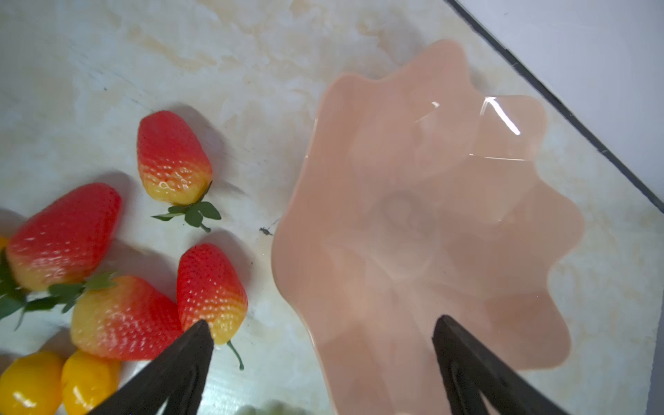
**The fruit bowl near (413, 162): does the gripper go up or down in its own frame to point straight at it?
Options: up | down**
up

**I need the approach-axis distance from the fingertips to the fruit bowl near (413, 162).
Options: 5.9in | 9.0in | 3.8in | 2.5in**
5.9in

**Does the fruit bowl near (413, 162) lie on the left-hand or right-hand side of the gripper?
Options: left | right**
right

